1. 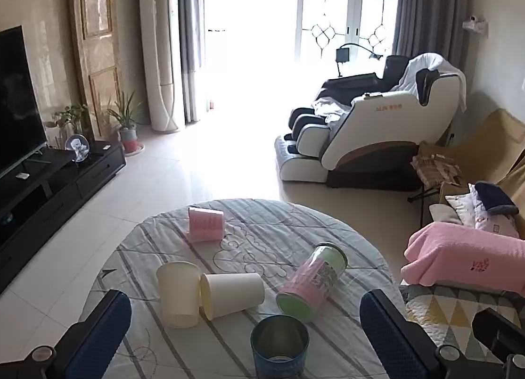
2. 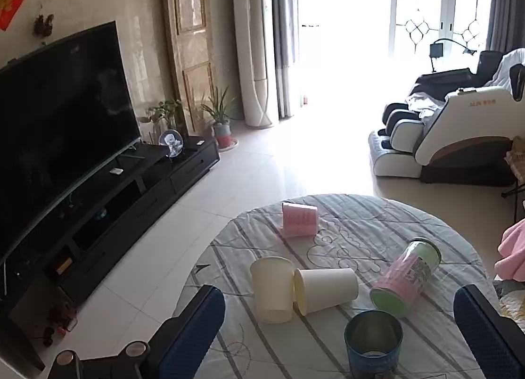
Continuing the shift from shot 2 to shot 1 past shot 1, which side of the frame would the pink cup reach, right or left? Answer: Left
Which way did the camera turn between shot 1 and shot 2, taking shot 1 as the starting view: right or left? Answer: Left
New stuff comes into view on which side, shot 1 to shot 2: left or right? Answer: Left
